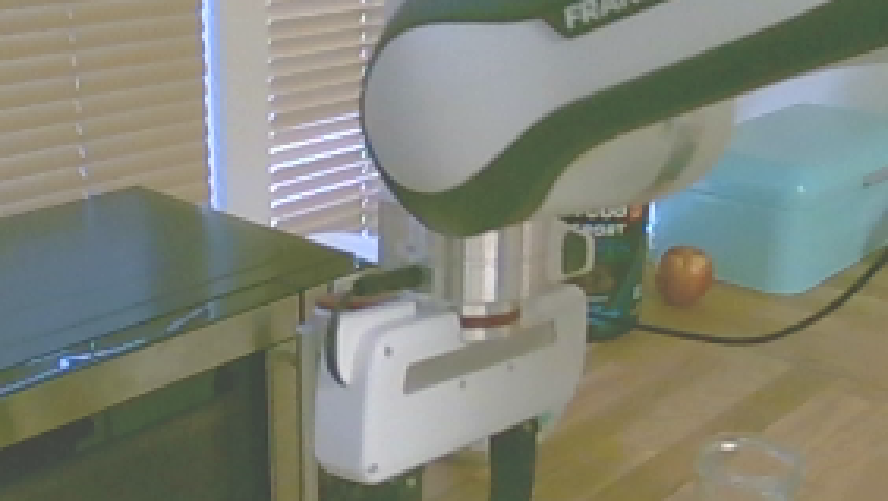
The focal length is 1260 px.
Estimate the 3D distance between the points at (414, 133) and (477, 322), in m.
0.164
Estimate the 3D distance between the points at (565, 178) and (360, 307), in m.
0.138
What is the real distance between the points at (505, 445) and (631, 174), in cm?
22.3
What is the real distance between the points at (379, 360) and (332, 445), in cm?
4.8
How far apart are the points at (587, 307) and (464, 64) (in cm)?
26.8
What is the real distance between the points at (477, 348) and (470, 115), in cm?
19.9
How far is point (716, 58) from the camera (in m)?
0.411
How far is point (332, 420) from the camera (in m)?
0.597
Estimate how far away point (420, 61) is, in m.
0.477
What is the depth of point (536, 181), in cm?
47.0
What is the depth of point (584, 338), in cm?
71.4
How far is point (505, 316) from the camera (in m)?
0.635
